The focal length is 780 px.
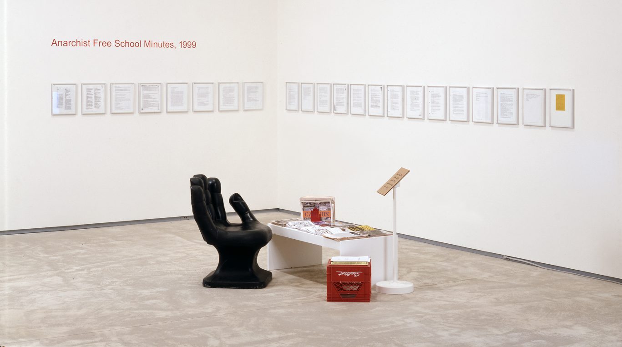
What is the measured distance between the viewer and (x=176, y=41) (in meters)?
10.7

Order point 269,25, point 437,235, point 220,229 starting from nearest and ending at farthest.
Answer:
point 220,229, point 437,235, point 269,25

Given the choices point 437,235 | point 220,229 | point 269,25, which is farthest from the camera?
point 269,25

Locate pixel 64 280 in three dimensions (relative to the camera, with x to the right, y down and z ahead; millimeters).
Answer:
(-2317, 1007, 7301)

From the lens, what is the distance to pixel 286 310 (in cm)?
626

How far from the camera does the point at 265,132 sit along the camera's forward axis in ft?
38.0

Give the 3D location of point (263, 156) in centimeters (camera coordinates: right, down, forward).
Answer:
(-71, -26, 1160)

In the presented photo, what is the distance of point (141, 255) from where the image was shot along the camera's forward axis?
27.8 ft

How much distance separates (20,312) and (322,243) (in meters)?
2.63

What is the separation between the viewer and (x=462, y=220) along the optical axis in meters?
8.79

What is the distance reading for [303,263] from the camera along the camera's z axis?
7.98m

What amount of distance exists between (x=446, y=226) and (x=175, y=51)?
4490mm

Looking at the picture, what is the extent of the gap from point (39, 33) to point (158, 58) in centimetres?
158

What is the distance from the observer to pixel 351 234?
23.4ft

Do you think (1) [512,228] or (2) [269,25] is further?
(2) [269,25]

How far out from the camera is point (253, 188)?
37.9 ft

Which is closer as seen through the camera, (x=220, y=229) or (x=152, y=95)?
(x=220, y=229)

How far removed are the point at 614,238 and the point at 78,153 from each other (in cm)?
663

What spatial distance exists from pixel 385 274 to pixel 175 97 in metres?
4.90

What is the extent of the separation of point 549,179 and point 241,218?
3111mm

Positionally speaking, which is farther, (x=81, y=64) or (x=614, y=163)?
(x=81, y=64)

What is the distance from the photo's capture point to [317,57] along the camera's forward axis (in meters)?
10.8

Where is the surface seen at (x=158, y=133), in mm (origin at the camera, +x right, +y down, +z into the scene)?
(-2102, -552, 10695)
